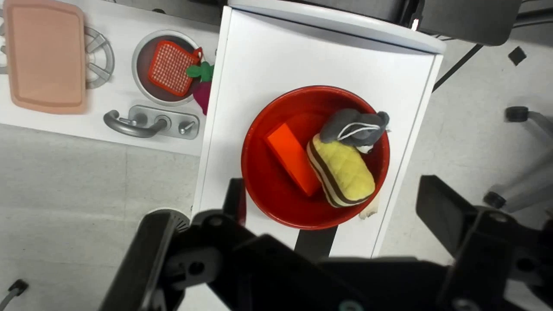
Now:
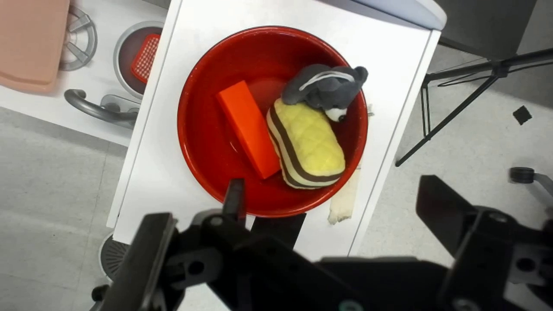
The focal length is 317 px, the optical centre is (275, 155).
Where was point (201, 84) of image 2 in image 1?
[255, 137]
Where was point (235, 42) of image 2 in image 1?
[280, 104]
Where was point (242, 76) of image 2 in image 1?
[282, 117]
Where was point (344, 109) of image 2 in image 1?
[371, 145]
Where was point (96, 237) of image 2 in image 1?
[132, 221]
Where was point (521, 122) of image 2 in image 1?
[516, 63]
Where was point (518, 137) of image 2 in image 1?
[513, 77]
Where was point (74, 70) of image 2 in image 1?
[98, 87]
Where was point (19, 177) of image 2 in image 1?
[50, 178]
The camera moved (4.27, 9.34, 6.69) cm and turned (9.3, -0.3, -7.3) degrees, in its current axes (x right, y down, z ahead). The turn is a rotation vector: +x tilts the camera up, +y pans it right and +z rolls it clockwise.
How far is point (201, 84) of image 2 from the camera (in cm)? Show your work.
Same point in image 1: (255, 137)
Lens distortion: small
Corrected for the turn = (255, 137) rotated by (-9.3, 0.3, 7.3) degrees = (256, 186)
Disparity in y = 186 - 84 = 102 px
Pixels from centre = 186 - 155 = 31 px
Depth = (focal length * move down - pixels from centre * move ahead) / disparity = (317 * 9.34 - 31 * 6.69) / 102 = (2960.78 - 207.39) / 102 = 2753.39 / 102 = 27.0 cm
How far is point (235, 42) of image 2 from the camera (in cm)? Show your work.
Same point in image 1: (280, 104)
Lens distortion: small
Corrected for the turn = (280, 104) rotated by (-9.3, 0.3, 7.3) degrees = (285, 157)
Disparity in y = 157 - 42 = 115 px
Pixels from centre = 157 - 155 = 2 px
Depth = (focal length * move down - pixels from centre * move ahead) / disparity = (317 * 9.34 - 2 * 6.69) / 115 = (2960.78 - 13.38) / 115 = 2947.4 / 115 = 25.6 cm
